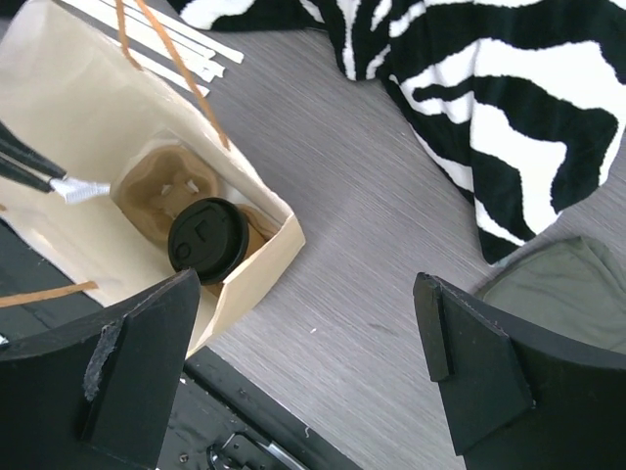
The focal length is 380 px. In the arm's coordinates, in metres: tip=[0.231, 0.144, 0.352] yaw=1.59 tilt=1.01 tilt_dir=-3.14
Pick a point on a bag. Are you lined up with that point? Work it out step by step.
Bag: pixel (76, 102)
Going straight down, the gripper lands at: (306, 284)
Offset right in the picture ≈ -0.191 m
Offset up in the picture ≈ 0.146 m
Picture right, in the arm's axes = (cos(yaw), sin(yaw)) = (cos(1.59), sin(1.59)) = (-0.019, 1.000)
Picture up, in the arm's axes = (-sin(yaw), cos(yaw)) = (-1.000, -0.019)
Move = offset right × picture right + offset up × picture up = -0.191 × (-0.019, 1.000) + 0.146 × (-1.000, -0.019) = (-0.142, -0.194) m
Target = tip + move = (0.231, 0.144) + (-0.142, -0.194) = (0.089, -0.050) m
Distance to move = √((-0.142)² + (-0.194)²) = 0.240 m
Lined up (within 0.02 m)? 0.240 ≥ 0.02, so no
